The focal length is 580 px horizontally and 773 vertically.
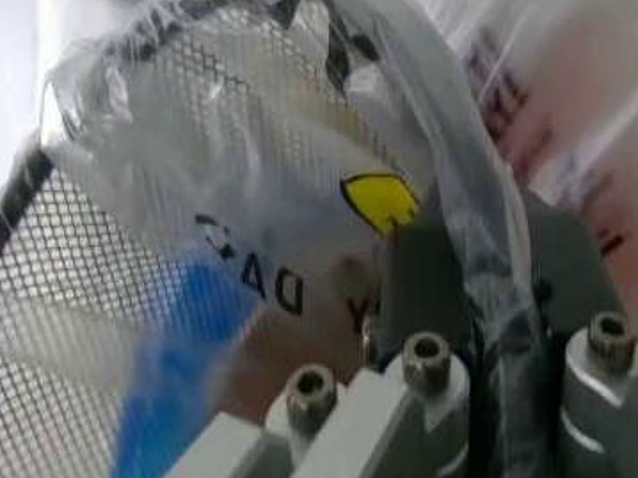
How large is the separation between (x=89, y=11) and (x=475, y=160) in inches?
12.69

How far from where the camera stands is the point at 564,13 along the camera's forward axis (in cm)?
23.0

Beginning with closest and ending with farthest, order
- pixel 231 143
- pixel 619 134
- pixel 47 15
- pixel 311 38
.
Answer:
pixel 311 38
pixel 231 143
pixel 619 134
pixel 47 15

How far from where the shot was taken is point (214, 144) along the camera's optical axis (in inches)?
6.93

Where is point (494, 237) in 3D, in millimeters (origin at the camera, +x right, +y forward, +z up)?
(32, 102, 0)

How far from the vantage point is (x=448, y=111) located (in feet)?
0.36

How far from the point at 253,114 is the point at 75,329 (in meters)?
0.09

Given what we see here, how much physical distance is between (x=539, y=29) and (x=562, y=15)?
1.2 cm

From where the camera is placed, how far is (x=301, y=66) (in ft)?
0.49

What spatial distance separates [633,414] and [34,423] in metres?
0.19

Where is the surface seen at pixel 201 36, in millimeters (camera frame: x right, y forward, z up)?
(-32, 165, 42)

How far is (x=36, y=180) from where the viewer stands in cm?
20.0

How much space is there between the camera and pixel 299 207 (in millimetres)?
171

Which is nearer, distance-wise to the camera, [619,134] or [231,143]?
[231,143]

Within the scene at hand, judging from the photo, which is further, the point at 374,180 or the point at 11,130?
the point at 11,130

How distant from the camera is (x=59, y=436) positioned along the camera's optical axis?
0.20 metres

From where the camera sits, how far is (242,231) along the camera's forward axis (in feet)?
0.60

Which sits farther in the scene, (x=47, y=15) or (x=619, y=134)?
(x=47, y=15)

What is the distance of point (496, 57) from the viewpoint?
257mm

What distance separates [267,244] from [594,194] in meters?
0.17

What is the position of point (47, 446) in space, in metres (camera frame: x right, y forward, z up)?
(-0.086, 0.203, -0.050)

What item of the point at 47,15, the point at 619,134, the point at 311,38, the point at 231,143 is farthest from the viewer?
the point at 47,15

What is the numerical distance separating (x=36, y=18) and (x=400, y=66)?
36.9 cm
